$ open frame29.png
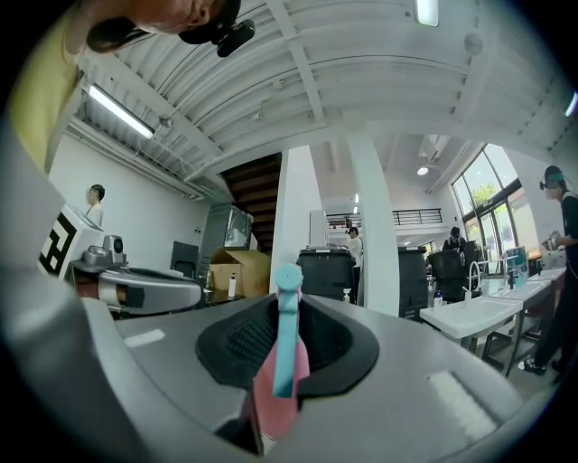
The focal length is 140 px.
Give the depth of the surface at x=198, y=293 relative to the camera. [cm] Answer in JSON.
{"result_cm": 12.7}
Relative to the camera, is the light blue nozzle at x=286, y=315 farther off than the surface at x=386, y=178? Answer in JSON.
{"result": false}
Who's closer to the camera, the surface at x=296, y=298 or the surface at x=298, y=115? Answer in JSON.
{"result": "surface at x=296, y=298"}
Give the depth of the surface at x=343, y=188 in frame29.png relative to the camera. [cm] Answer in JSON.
{"result_cm": 591.7}
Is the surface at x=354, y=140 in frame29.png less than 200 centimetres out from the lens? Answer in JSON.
{"result": true}
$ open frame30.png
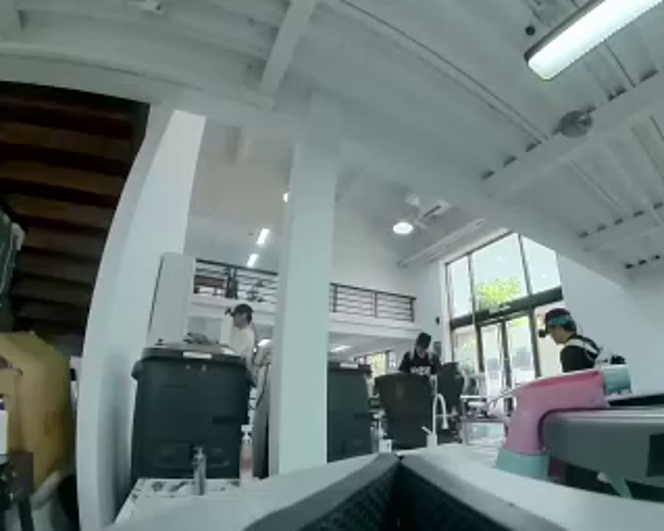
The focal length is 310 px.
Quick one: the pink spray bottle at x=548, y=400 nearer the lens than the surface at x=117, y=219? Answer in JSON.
{"result": true}
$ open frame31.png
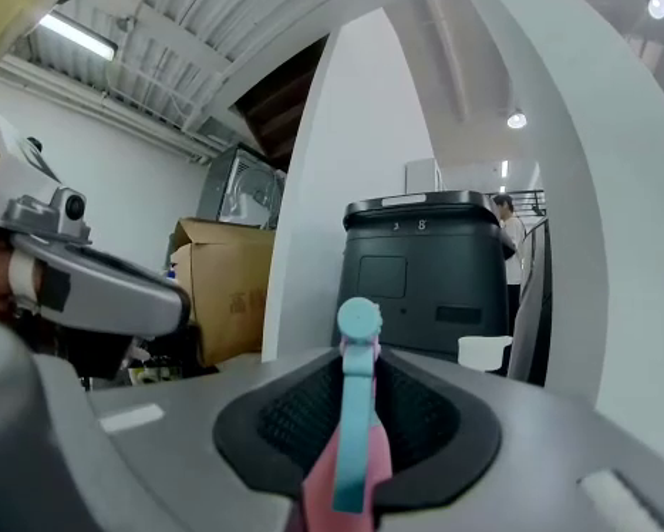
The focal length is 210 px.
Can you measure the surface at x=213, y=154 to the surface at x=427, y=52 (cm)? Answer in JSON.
{"result_cm": 433.5}
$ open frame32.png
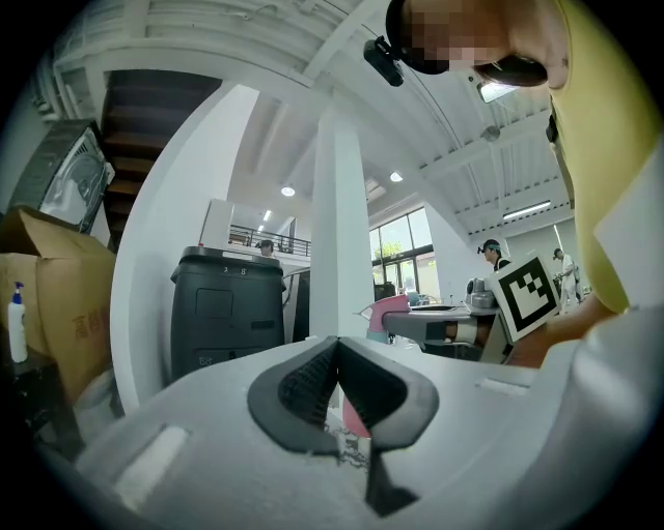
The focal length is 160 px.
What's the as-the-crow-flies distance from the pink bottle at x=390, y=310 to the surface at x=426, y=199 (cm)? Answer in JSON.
{"result_cm": 264.1}
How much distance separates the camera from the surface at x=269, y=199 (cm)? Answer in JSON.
{"result_cm": 527.3}
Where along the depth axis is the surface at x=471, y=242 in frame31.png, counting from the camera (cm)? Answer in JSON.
{"result_cm": 49.0}
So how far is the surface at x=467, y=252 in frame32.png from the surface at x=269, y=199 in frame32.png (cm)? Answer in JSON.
{"result_cm": 698.9}
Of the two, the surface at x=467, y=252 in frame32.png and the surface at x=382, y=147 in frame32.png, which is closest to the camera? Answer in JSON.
{"result": "surface at x=382, y=147 in frame32.png"}
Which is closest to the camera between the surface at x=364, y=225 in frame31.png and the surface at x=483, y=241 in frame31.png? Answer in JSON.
{"result": "surface at x=483, y=241 in frame31.png"}
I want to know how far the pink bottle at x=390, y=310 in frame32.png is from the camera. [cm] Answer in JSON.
{"result_cm": 19.3}
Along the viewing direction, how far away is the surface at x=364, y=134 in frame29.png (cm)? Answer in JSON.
{"result_cm": 106.7}
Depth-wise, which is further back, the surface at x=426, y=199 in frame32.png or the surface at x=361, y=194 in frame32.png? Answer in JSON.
{"result": "surface at x=426, y=199 in frame32.png"}
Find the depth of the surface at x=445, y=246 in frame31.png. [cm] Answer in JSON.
{"result_cm": 52.1}
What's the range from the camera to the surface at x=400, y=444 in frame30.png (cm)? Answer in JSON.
{"result_cm": 206.4}
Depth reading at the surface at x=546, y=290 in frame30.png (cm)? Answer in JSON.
{"result_cm": 504.0}
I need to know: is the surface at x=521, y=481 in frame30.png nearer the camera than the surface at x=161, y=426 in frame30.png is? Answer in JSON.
{"result": true}
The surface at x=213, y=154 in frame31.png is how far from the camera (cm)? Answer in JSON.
{"result_cm": 254.8}
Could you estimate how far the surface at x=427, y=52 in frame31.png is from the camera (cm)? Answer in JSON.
{"result_cm": 278.1}
